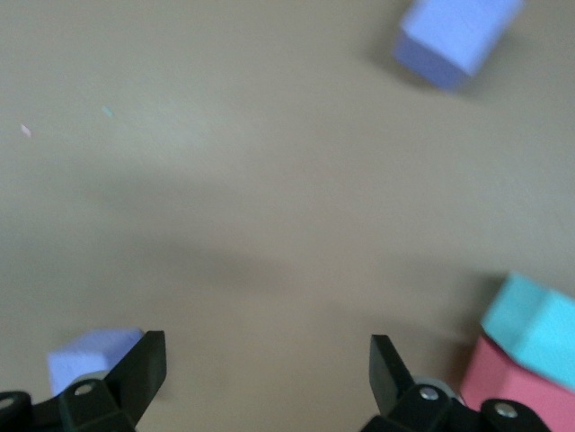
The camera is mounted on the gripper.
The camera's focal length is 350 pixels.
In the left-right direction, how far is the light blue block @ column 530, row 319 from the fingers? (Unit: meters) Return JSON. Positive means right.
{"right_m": 0.193}
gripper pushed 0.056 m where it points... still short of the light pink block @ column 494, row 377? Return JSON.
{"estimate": true}
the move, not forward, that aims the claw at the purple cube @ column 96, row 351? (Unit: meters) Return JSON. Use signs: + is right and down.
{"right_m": -0.175, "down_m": 0.078}
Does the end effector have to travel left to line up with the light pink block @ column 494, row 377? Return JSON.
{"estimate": false}
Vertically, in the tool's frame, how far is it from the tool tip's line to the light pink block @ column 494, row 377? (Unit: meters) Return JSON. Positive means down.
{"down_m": 0.079}
